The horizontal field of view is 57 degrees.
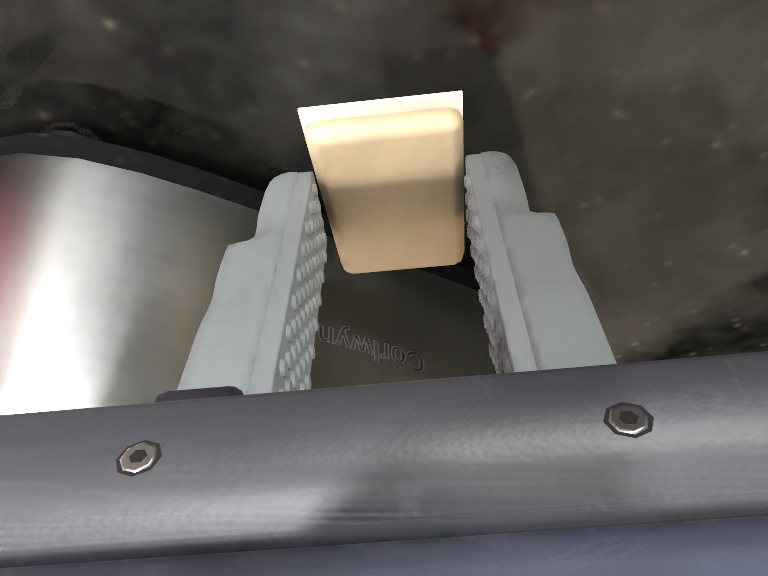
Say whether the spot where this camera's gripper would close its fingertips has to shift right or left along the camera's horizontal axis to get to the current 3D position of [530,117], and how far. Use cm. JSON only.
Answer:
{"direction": "right", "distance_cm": 4.6}

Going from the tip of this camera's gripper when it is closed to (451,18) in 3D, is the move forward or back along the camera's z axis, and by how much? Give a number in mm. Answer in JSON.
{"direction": "forward", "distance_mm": 36}

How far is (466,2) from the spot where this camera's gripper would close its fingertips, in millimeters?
70

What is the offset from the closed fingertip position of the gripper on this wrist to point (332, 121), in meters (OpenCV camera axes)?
(-0.013, -0.014, -0.019)

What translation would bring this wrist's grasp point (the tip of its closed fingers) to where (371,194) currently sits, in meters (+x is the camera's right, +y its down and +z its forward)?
(-0.005, -0.001, -0.004)

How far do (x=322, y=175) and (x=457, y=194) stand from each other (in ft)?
0.103

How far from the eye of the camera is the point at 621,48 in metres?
0.209

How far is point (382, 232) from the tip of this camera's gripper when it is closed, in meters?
0.012

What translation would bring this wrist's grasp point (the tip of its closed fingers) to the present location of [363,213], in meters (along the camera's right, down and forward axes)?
(-0.007, 0.003, 0.002)

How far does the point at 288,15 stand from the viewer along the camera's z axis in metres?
0.196

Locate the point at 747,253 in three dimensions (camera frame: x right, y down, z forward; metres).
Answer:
(0.154, -0.015, 0.298)

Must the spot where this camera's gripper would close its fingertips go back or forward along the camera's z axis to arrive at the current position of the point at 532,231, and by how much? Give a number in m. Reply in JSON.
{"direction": "back", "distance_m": 0.038}

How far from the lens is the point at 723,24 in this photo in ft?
0.668

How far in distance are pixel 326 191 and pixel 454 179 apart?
0.094 ft

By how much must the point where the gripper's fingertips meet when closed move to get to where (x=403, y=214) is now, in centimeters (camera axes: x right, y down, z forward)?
(0.2, 0.3, 0.3)

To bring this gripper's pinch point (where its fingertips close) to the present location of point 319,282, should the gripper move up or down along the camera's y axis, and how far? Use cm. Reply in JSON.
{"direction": "down", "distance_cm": 1.9}

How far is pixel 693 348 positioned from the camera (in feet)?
1.202

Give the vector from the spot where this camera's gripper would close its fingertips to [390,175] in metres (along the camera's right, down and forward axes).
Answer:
(-0.001, -0.004, -0.009)

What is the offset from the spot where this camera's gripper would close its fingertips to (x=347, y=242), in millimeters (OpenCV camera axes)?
(-11, 9, 12)

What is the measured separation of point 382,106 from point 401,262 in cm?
5.2
